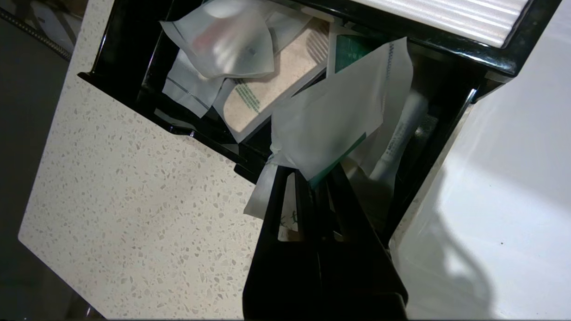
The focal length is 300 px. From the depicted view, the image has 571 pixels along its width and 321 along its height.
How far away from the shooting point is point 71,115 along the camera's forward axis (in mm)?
271

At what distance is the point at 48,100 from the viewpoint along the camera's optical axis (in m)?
0.778

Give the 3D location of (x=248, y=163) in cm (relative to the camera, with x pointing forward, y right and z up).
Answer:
(16.0, -2.0, -0.2)

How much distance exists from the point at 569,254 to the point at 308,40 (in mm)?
237

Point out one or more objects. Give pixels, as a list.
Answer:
- squarish packet (338, 121)

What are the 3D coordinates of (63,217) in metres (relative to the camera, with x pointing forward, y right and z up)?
(0.278, -0.211, -0.054)

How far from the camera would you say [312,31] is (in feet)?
0.559

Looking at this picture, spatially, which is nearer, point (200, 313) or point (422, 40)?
point (422, 40)

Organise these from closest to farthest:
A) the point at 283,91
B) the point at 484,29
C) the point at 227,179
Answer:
the point at 484,29 → the point at 283,91 → the point at 227,179

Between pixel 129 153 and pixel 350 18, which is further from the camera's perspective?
pixel 129 153

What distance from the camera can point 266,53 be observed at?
0.166m

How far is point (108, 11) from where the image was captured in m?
0.254

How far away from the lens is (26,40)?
0.668m

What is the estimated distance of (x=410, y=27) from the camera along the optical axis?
0.363 feet

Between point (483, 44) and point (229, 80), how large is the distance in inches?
5.44

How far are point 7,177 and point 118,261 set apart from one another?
0.925m

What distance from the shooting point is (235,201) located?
21.5 centimetres

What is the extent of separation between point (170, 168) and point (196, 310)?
0.112 meters
